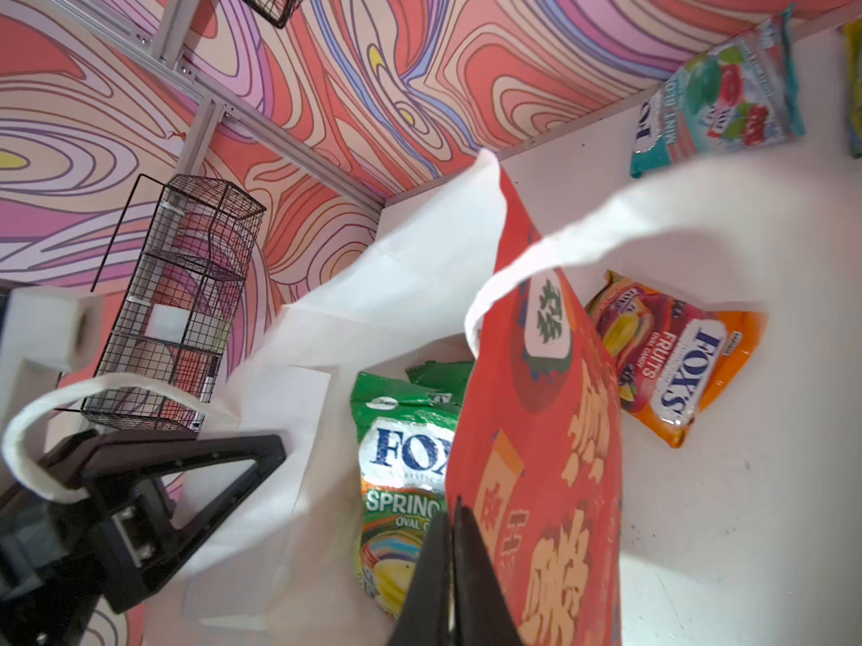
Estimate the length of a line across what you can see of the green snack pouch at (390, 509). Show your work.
Physical size ≈ 13.0 cm
Edges: (378, 603), (407, 383)
Apparent size = sqrt((407 - 378)^2 + (603 - 383)^2) = 222 px
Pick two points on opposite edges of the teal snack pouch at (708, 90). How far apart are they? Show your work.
Physical size ≈ 10.3 cm
Edges: (700, 54), (724, 153)
Apparent size = sqrt((724 - 700)^2 + (153 - 54)^2) = 102 px
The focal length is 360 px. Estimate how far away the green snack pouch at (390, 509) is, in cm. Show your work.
Distance = focal length * physical size / apparent size = 360 * 13.0 / 222 = 21.1 cm
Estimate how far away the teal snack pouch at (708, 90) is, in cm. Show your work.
Distance = focal length * physical size / apparent size = 360 * 10.3 / 102 = 36.4 cm
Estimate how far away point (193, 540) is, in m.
0.182
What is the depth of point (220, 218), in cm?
66.1
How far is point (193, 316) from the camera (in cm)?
51.6
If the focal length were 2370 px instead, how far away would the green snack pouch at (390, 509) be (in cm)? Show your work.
Distance = focal length * physical size / apparent size = 2370 * 13.0 / 222 = 138.8 cm
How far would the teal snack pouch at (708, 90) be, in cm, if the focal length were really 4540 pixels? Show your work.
Distance = focal length * physical size / apparent size = 4540 * 10.3 / 102 = 458.5 cm
